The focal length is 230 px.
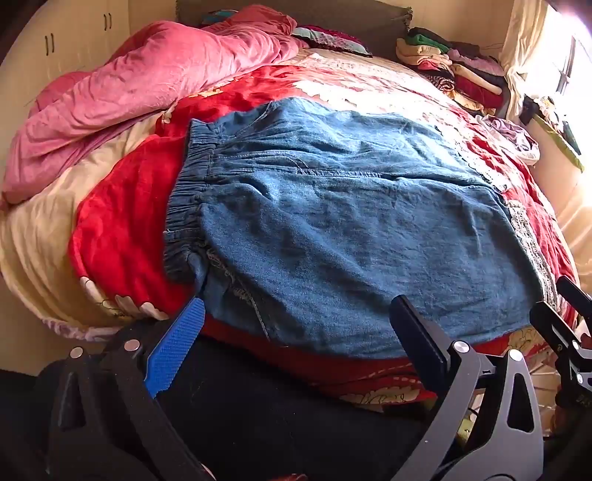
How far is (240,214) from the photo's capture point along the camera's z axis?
17.4 centimetres

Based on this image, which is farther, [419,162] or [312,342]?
[419,162]

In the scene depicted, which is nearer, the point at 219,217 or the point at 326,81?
the point at 219,217

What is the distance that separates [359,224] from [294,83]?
349mm

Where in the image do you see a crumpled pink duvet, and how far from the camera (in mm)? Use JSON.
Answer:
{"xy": [140, 96], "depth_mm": 289}

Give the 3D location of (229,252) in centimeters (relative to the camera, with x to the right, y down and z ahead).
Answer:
(-4.6, 1.1, 15.3)

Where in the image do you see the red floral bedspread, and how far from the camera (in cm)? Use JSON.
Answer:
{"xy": [122, 222], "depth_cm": 18.6}

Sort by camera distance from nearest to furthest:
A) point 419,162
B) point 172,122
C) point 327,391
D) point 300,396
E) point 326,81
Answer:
point 300,396 < point 327,391 < point 419,162 < point 172,122 < point 326,81

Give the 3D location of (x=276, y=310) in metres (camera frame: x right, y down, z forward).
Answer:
(-0.013, 0.049, 0.145)

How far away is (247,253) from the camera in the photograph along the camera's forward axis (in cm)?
15.7

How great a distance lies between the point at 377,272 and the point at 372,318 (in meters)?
0.037

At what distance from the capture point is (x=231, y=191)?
183 mm

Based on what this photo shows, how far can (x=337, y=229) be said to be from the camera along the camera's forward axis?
0.189m

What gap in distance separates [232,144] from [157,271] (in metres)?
0.149

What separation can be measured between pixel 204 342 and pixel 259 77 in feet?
1.968

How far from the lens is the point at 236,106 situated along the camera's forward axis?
318 mm

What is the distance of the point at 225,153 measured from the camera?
0.718ft

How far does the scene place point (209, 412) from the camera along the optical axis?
0.109 metres

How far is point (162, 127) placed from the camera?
0.301 meters
